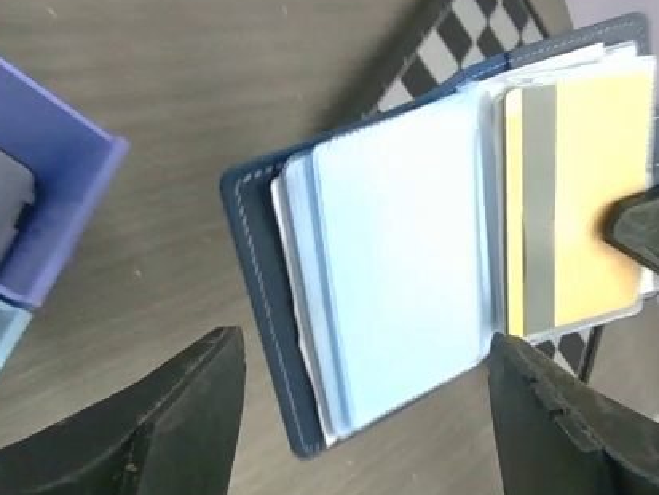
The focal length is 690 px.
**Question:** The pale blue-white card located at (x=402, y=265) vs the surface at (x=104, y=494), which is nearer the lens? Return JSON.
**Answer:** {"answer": "surface at (x=104, y=494)"}

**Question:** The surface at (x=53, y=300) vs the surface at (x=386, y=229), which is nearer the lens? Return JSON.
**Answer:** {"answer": "surface at (x=386, y=229)"}

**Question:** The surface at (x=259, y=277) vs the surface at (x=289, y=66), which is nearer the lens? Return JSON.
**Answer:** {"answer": "surface at (x=259, y=277)"}

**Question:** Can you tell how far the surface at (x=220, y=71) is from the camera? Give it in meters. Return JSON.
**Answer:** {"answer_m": 0.404}

